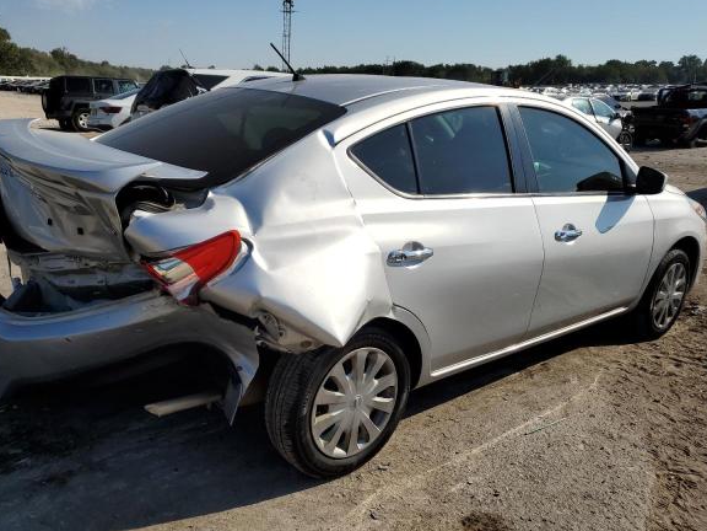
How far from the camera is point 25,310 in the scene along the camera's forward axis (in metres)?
2.91

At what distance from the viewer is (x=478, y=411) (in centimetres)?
368

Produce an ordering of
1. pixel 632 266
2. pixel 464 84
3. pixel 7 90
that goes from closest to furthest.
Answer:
pixel 464 84 < pixel 632 266 < pixel 7 90

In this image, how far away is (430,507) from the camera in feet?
9.36

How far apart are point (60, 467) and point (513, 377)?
102 inches

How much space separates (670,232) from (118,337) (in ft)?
12.0

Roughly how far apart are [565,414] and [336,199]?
1.89 meters

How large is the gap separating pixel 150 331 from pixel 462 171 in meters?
1.68

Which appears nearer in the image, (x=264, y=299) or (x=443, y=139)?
(x=264, y=299)

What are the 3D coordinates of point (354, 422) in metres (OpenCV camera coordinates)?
(0.00, 0.70, 2.97)

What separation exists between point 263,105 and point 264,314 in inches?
55.5

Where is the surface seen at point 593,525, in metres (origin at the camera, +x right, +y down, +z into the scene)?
(1.00, 1.08, 2.79)

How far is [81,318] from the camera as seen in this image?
105 inches

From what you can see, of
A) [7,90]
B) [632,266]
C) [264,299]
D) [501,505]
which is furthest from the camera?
[7,90]

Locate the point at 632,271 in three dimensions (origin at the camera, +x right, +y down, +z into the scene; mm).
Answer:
(1790, 35, 4279)

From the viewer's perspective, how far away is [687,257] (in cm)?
490

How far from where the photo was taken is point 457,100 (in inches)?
134

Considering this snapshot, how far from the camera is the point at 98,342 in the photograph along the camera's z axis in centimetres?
263

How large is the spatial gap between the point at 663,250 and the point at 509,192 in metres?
1.63

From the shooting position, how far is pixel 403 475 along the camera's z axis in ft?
10.1

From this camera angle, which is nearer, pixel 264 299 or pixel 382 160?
pixel 264 299

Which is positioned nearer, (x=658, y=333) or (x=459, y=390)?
(x=459, y=390)

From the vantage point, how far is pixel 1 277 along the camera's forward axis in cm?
545
